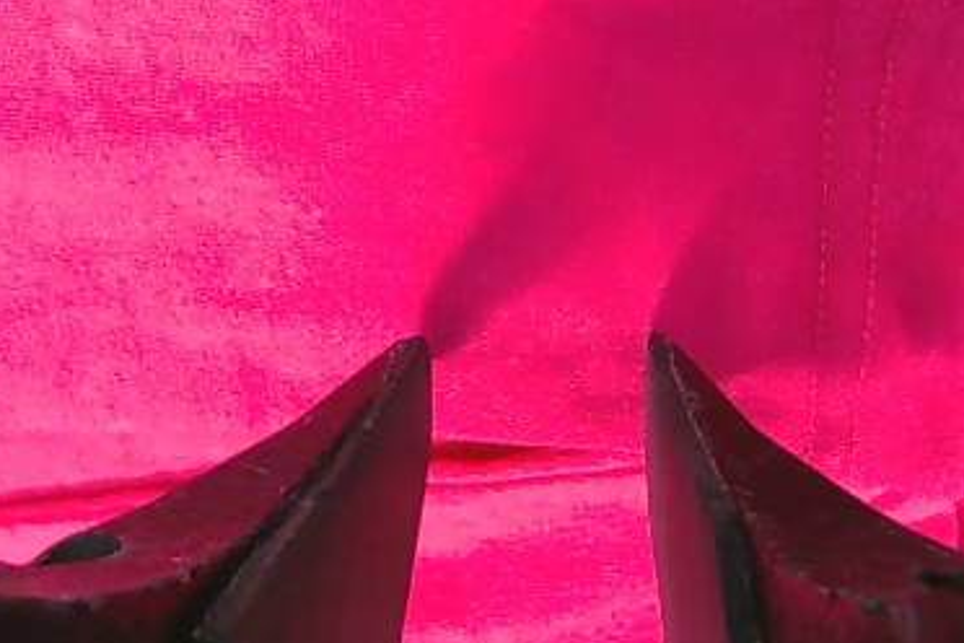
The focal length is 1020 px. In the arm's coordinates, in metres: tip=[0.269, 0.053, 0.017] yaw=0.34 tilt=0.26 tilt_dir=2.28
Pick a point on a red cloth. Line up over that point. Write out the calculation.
Red cloth: pixel (190, 50)
Spot straight below the gripper: (537, 351)
Gap right in the picture ~ -0.044 m
Gap up in the picture ~ 0.046 m
Picture right, in the arm's axes = (cos(yaw), sin(yaw)) = (cos(0.34), sin(0.34)) = (0.943, 0.333)
Picture up, in the arm's axes = (-sin(yaw), cos(yaw)) = (-0.333, 0.943)
Move = gap right * picture right + gap up * picture up = -0.044 * (0.943, 0.333) + 0.046 * (-0.333, 0.943) = (-0.057, 0.029) m
Goal = tip + move = (0.269, 0.053) + (-0.057, 0.029) = (0.212, 0.082) m
Length of the move = sqrt((-0.057)**2 + 0.029**2) = 0.064 m
Lined up before moving (within 0.02 m)? 0.064 >= 0.02, so no
